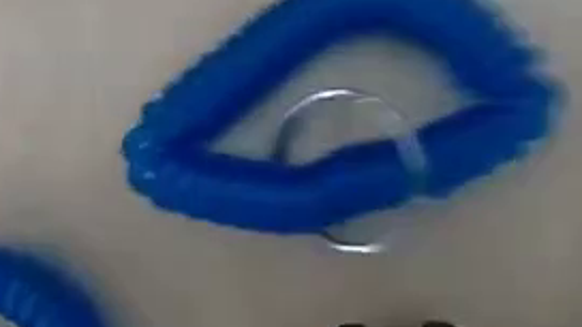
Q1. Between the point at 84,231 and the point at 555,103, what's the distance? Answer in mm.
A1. It's about 79 millimetres.

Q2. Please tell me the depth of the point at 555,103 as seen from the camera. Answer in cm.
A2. The depth is 10.7 centimetres.

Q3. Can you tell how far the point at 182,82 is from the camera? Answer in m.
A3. Its depth is about 0.108 metres.

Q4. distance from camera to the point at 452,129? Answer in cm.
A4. 10.3 centimetres or so.

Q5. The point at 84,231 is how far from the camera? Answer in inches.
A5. The point at 84,231 sits about 4.6 inches away.

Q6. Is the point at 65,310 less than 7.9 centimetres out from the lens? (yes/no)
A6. no

